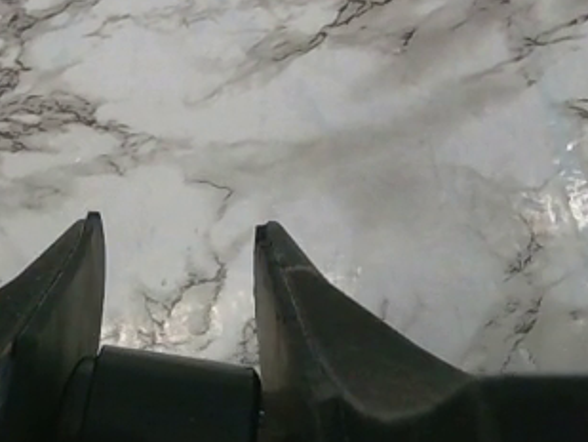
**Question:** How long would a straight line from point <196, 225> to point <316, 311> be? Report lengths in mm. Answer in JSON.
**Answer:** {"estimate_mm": 169}

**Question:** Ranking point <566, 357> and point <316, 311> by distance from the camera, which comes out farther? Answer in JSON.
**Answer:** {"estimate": "point <566, 357>"}

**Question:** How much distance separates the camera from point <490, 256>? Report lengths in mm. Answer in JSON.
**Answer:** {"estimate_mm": 250}

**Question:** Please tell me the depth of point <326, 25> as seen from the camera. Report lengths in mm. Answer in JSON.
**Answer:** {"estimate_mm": 270}

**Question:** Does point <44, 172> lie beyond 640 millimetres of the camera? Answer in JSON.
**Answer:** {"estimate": false}

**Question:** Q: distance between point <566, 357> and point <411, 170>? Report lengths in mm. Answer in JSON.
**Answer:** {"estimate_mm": 74}

